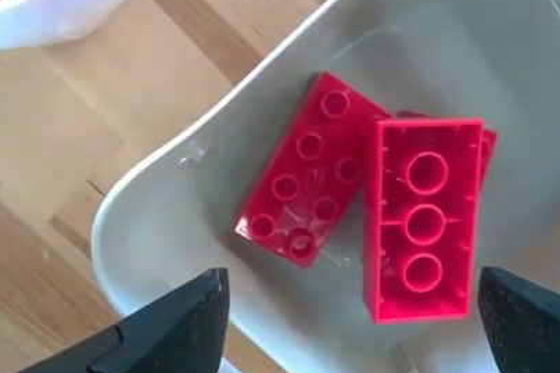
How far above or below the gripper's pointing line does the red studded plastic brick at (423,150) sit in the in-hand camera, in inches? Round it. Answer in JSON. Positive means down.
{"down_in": -1}

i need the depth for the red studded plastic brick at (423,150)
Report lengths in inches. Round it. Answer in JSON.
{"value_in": 5}

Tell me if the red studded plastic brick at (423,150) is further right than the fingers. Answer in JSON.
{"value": true}

